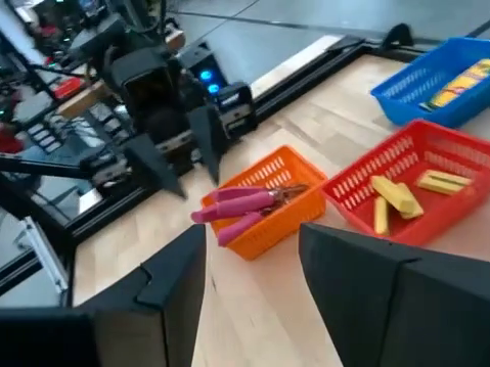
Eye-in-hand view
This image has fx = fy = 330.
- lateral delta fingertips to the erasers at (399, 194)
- Right by 181 millimeters
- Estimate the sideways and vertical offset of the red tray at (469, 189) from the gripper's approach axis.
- Right by 221 millimeters; down by 62 millimeters
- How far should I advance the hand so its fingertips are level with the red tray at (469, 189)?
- 196 millimeters
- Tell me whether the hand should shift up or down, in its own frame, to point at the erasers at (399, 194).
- Down
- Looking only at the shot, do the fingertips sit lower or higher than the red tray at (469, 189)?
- Lower
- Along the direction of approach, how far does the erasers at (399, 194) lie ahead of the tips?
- 242 millimeters
